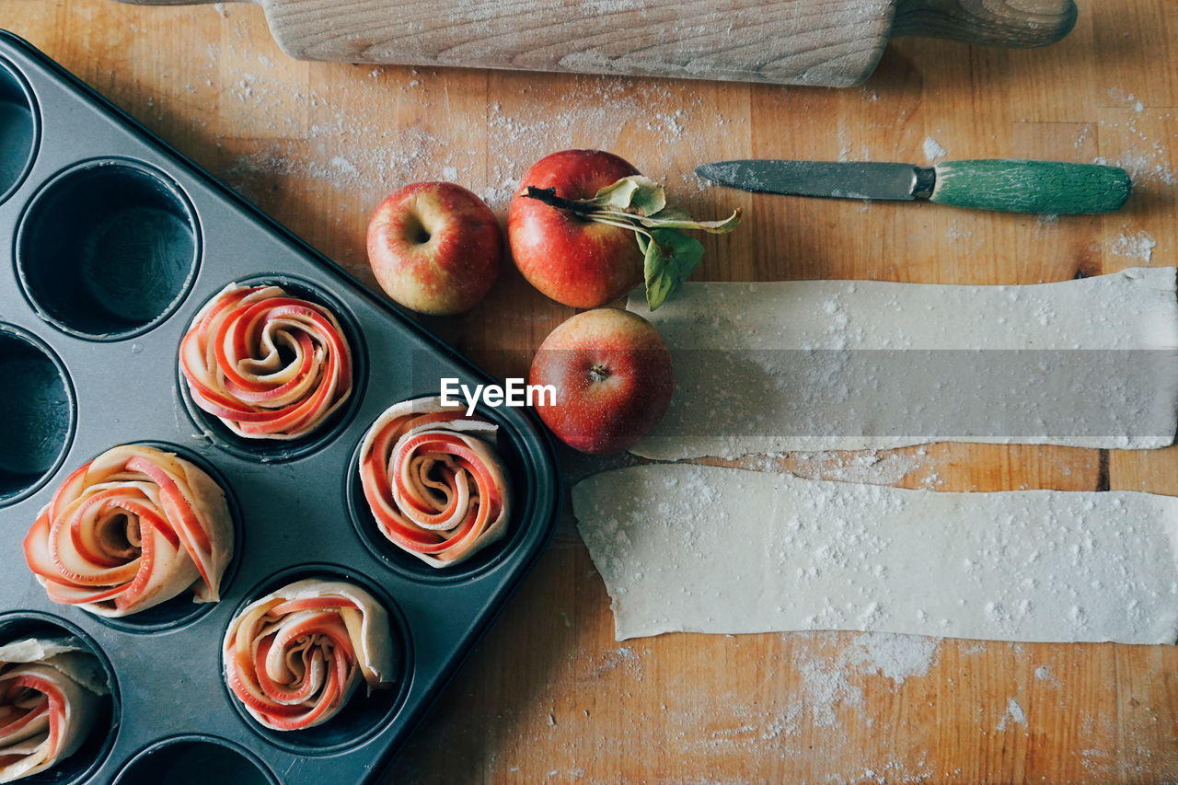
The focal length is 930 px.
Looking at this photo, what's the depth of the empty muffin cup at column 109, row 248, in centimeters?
It's roughly 40.7 centimeters from the lens.
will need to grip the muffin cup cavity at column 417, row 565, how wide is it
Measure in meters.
Close to 0.074 meters.
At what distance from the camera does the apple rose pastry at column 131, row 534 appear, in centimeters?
About 35.6 centimeters.
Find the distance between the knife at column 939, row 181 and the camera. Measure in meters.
It's about 0.397 meters away.
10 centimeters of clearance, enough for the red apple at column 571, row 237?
Yes
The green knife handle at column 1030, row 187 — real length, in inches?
I'd put the green knife handle at column 1030, row 187 at 3.2 inches.
